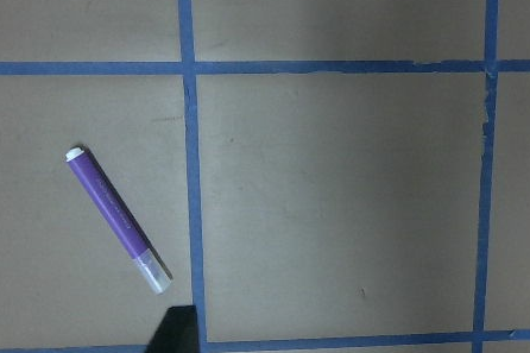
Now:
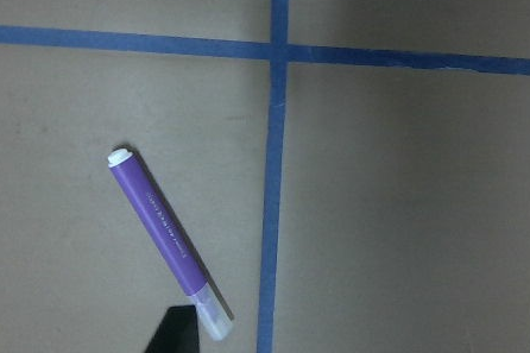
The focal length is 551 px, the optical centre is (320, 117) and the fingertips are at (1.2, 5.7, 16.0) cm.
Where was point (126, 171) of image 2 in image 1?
[80, 164]
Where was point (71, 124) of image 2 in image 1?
[38, 131]
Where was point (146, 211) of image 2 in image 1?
[97, 194]
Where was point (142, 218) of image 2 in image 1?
[94, 200]
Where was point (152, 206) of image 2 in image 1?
[101, 190]
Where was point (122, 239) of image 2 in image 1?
[81, 218]
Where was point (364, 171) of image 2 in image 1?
[264, 156]
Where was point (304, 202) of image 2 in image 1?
[219, 182]
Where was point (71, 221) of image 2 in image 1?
[42, 206]
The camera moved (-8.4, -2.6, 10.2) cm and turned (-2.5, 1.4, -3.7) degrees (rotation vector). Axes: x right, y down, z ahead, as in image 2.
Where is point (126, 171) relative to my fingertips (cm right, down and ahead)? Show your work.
In image 1: (80, 164)
Lens distortion: small
With the camera's turn undone = (80, 164) rotated by (2.5, -1.4, 3.7) degrees = (63, 124)
Disparity in x = 63 - 126 = -63 px
Pixels from centre = 63 - 320 = -257 px
Depth = (focal length × move right - pixels from centre × move ahead) / disparity = (551 × (-8.4) - (-257) × 10.2) / (-63) = (-4628.4 - (-2621.4)) / (-63) = -2007 / (-63) = 31.9 cm
Right of the camera = (x - centre x) × depth / focal length = (126 - 320) × 31.9 / 551 = -11.2 cm
Down from the camera = (y - centre y) × depth / focal length = (171 - 117) × 31.9 / 551 = 3.1 cm
From the fingertips = (right, down, depth) - fingertips = (-11.2, 3.1, 31.9) - (1.2, 5.7, 16.0) = (-12.4, -2.6, 15.9) cm
Is that point where the fingertips would close? no
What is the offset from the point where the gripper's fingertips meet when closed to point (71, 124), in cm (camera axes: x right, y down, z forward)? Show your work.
In image 1: (38, 131)
Lens distortion: small
With the camera's turn undone = (38, 131) rotated by (2.5, -1.4, 3.7) degrees = (21, 88)
Disparity in x = 21 - 71 = -50 px
Pixels from centre = 21 - 320 = -299 px
Depth = (focal length × move right - pixels from centre × move ahead) / disparity = (551 × (-8.4) - (-299) × 10.2) / (-50) = (-4628.4 - (-3049.8)) / (-50) = -1578.6 / (-50) = 31.6 cm
Right of the camera = (x - centre x) × depth / focal length = (71 - 320) × 31.6 / 551 = -14.3 cm
Down from the camera = (y - centre y) × depth / focal length = (124 - 117) × 31.6 / 551 = 0.4 cm
From the fingertips = (right, down, depth) - fingertips = (-14.3, 0.4, 31.6) - (1.2, 5.7, 16.0) = (-15.5, -5.3, 15.6) cm
Is that point where the fingertips would close? no
